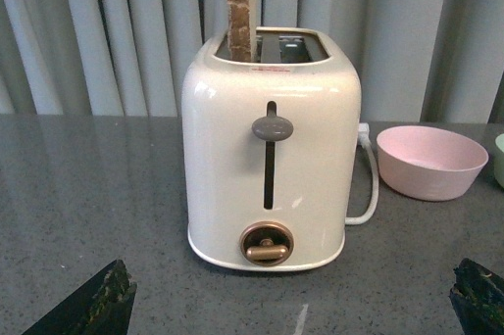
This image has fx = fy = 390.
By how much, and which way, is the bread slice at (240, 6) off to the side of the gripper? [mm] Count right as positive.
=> -16
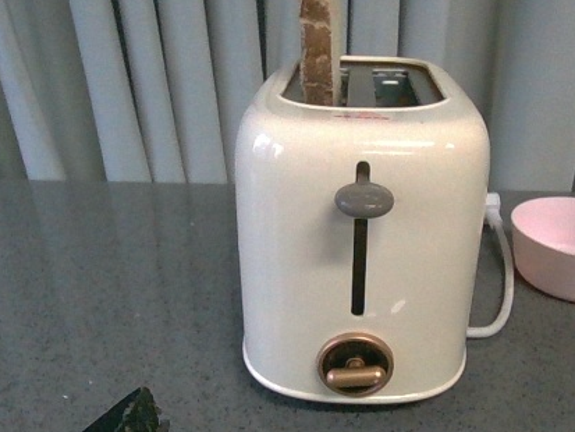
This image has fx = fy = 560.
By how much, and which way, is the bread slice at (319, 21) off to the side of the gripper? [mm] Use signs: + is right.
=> -14
